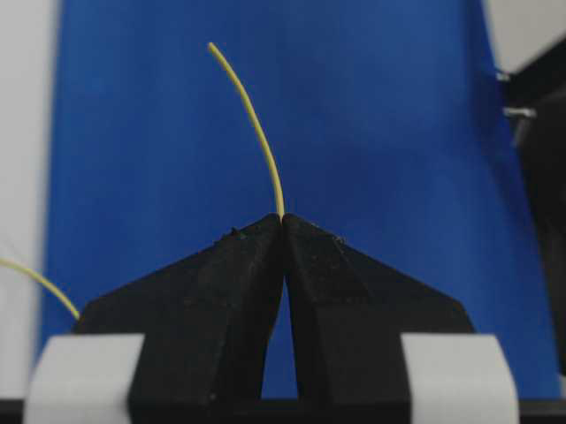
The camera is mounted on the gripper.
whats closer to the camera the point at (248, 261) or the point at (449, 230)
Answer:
point at (248, 261)
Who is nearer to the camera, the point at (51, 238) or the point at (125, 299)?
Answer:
point at (125, 299)
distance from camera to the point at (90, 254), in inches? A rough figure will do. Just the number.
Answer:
11
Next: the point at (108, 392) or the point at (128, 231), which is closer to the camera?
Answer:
point at (108, 392)
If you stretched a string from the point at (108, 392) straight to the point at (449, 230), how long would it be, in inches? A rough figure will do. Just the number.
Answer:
13
